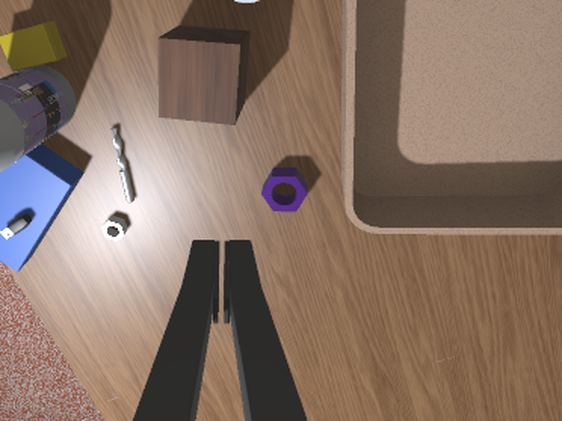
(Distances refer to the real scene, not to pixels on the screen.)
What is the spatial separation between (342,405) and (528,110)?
1.111 feet

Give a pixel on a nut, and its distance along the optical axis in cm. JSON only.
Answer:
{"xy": [281, 199], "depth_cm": 39.8}

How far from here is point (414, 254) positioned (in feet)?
1.396

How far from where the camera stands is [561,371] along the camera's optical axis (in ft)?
1.568

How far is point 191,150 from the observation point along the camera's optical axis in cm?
38.9

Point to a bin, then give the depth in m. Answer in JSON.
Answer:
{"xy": [505, 21], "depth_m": 0.328}

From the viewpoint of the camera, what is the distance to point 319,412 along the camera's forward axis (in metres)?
0.532

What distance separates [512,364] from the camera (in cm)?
47.8

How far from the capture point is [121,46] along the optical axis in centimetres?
34.8

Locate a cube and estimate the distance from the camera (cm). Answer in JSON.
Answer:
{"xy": [203, 74], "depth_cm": 30.3}

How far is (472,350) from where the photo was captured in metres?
0.474

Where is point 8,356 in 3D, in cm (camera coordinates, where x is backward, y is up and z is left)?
(-165.4, -53.6, 99.7)

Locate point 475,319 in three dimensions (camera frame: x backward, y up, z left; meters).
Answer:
(-0.455, -0.095, -0.168)

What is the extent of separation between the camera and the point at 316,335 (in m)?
0.479

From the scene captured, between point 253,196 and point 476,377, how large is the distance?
27.9 cm
